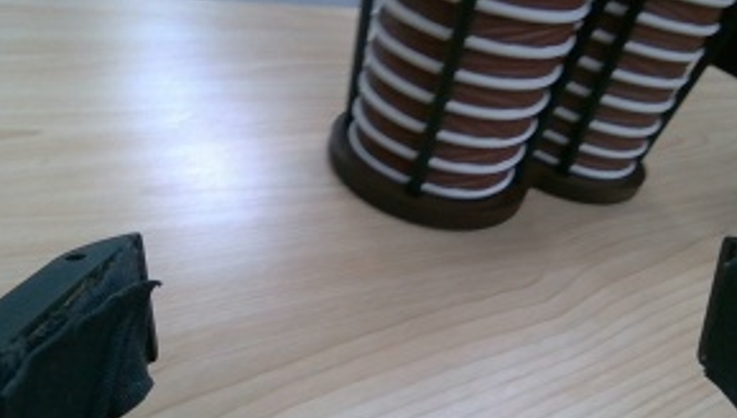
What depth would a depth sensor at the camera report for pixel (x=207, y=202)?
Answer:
Around 0.240 m
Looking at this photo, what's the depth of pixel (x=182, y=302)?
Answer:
Around 0.192 m
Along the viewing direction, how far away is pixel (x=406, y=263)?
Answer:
Around 0.235 m
